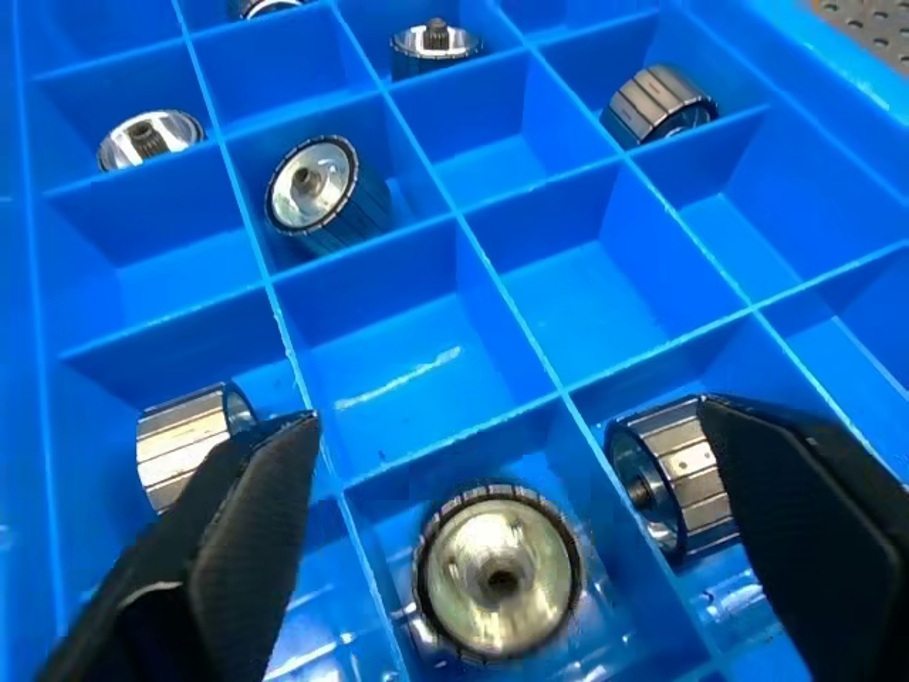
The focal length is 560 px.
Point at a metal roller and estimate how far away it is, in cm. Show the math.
Location: (178, 432)
Edge pixels: (139, 476), (233, 384)
Size in the image = sqrt((233 - 139)^2 + (476 - 384)^2) = 132 px
Actual size: about 2.9 cm
Depth = focal length * actual size / size in the image = 560 * 2.9 / 132 = 12.3 cm
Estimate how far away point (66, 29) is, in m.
0.211
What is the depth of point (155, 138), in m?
0.184
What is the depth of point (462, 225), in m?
0.151
